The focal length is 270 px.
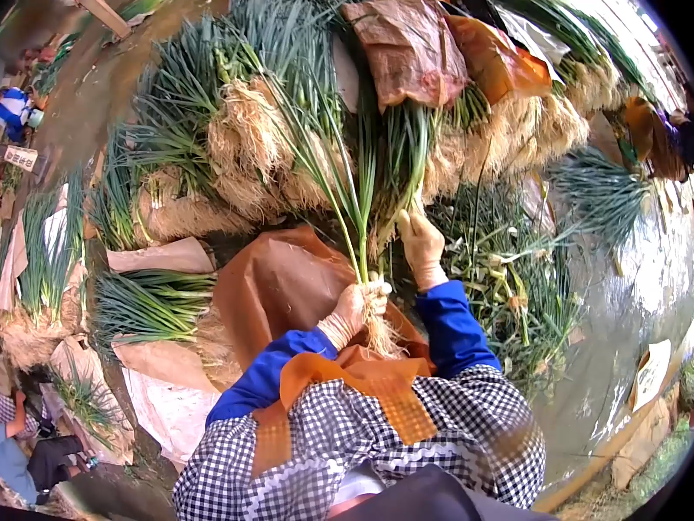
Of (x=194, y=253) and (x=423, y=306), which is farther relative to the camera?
(x=194, y=253)

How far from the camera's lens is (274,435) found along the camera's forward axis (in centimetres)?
23.8

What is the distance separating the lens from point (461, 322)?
0.431m

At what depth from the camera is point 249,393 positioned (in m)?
0.364

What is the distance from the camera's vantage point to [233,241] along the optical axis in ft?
2.936

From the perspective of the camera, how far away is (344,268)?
22.16 inches

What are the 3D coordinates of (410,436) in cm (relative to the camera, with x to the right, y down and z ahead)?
(6.9, 17.8, 22.3)

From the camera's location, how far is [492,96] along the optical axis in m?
0.493

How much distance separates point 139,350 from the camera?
0.755 metres

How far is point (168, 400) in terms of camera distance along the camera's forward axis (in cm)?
87.0

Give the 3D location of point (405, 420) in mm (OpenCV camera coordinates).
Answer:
(66, 170, 244)

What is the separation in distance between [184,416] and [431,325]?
1101mm

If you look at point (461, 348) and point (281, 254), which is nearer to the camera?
point (461, 348)

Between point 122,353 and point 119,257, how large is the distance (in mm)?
425

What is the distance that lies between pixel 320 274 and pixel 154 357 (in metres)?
0.785

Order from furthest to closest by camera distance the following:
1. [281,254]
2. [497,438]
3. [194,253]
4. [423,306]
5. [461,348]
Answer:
[194,253]
[281,254]
[423,306]
[461,348]
[497,438]

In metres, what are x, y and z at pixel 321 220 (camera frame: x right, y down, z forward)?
(-0.082, -0.131, 0.857)

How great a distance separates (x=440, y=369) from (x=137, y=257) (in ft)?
3.224

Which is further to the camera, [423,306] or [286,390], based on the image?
[423,306]

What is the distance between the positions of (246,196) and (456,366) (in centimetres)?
52.0

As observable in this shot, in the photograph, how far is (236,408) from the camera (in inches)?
13.32

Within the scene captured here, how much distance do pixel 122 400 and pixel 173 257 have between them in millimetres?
979

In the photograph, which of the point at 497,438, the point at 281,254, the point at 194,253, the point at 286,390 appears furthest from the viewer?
the point at 194,253
